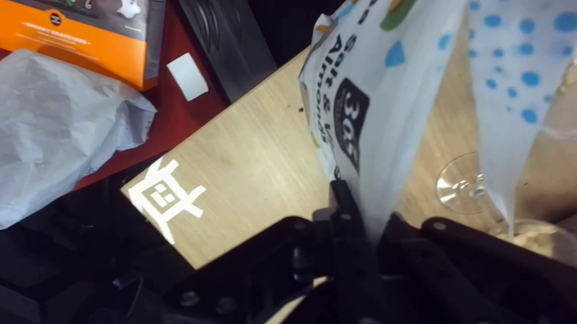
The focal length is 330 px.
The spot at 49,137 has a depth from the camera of 47 cm.
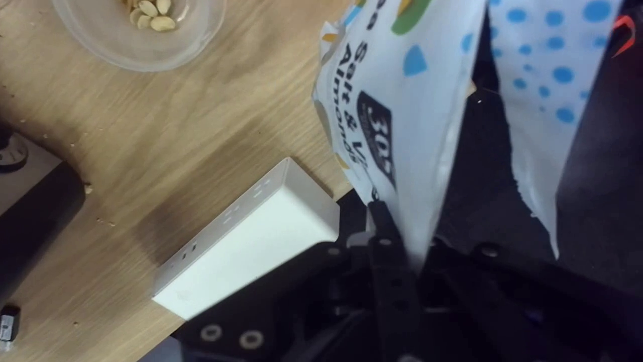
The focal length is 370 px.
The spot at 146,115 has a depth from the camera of 32 cm.
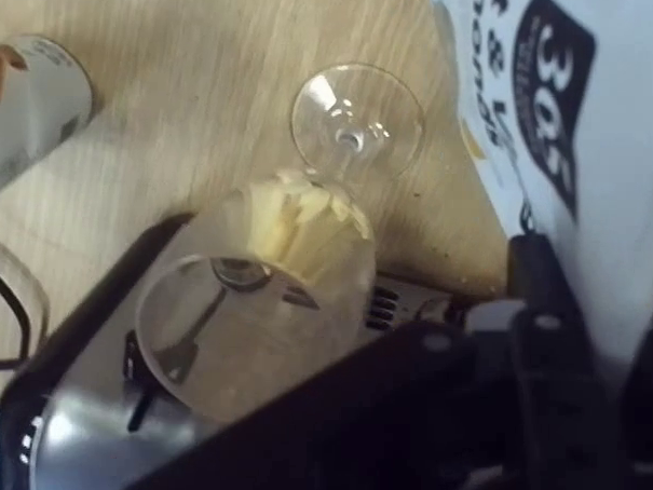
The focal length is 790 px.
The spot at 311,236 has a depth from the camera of 31 cm.
